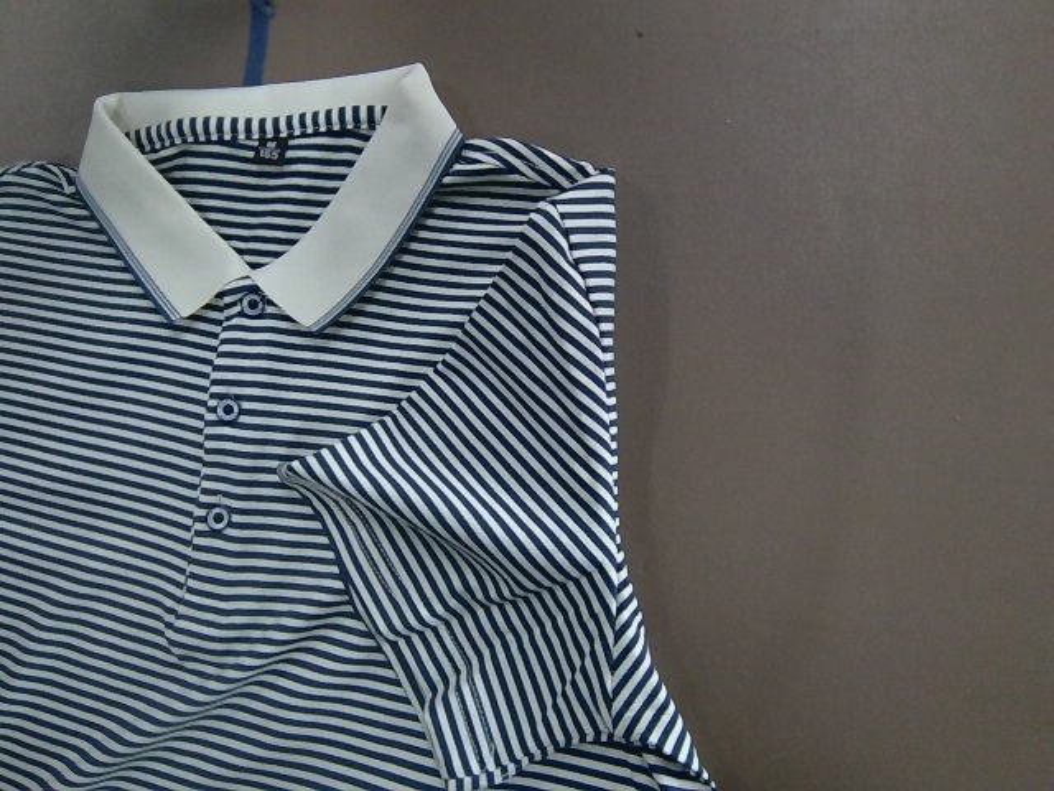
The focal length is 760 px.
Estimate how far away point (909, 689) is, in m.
0.294
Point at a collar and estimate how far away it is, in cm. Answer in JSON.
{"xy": [181, 259], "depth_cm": 36.0}
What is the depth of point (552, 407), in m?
0.312
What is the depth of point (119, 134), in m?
0.360
